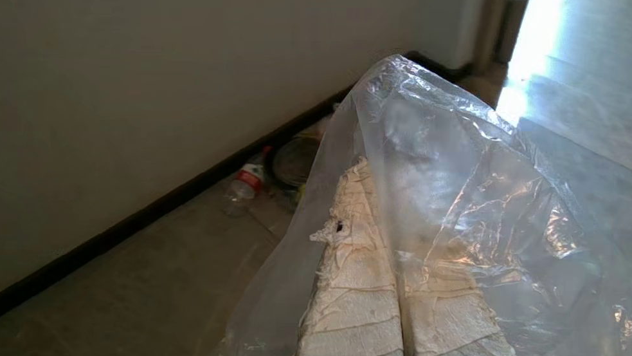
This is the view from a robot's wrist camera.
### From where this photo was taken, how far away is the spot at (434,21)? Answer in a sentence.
Judging by eye, the spot at (434,21) is 132.3 cm from the camera.

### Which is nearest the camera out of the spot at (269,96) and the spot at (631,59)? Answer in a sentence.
Measured from the camera, the closer of the spot at (269,96) and the spot at (631,59) is the spot at (269,96).

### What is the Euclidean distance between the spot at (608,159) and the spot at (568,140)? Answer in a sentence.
The direct distance between the spot at (608,159) and the spot at (568,140) works out to 11.0 cm.

